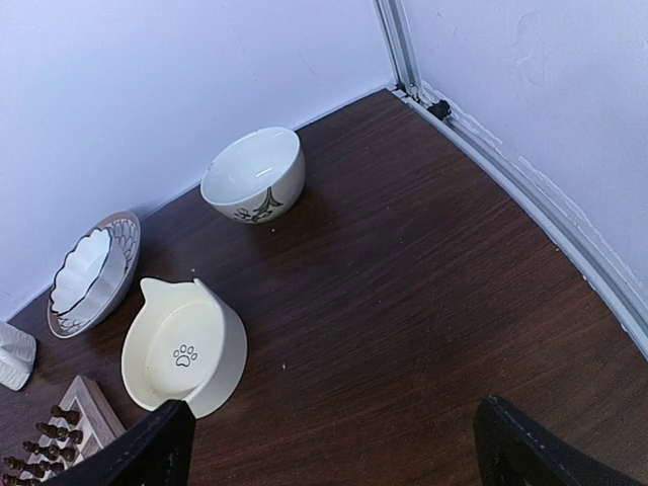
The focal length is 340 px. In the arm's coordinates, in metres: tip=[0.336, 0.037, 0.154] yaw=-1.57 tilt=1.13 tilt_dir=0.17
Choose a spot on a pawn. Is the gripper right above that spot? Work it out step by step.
Pawn: at (71, 415)
Going straight down, the gripper lands at: (409, 449)
Error right in the image ≈ -0.339 m
Error up in the image ≈ 0.008 m
Image right, in the arm's axes = (cos(yaw), sin(yaw)) = (cos(-1.57), sin(-1.57)) = (0.001, -1.000)
Image up, in the arm's axes = (-sin(yaw), cos(yaw)) = (1.000, 0.001)
Move = error right * image right + error up * image up = -0.339 * (0.001, -1.000) + 0.008 * (1.000, 0.001) = (0.008, 0.339) m
Goal = tip + move = (0.336, 0.037) + (0.008, 0.339) = (0.344, 0.376) m
Length of the move = sqrt(0.008^2 + 0.339^2) = 0.339 m
Lined up (within 0.02 m)? 0.339 >= 0.02, so no
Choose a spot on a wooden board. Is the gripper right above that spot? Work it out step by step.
Wooden board: at (99, 425)
Going straight down, the gripper lands at: (409, 449)
Error right in the image ≈ -0.291 m
Error up in the image ≈ 0.005 m
Image right, in the arm's axes = (cos(yaw), sin(yaw)) = (cos(-1.57), sin(-1.57)) = (0.001, -1.000)
Image up, in the arm's axes = (-sin(yaw), cos(yaw)) = (1.000, 0.001)
Move = error right * image right + error up * image up = -0.291 * (0.001, -1.000) + 0.005 * (1.000, 0.001) = (0.005, 0.291) m
Goal = tip + move = (0.336, 0.037) + (0.005, 0.291) = (0.341, 0.328) m
Length of the move = sqrt(0.005^2 + 0.291^2) = 0.291 m
Lined up (within 0.02 m)? 0.291 >= 0.02, so no
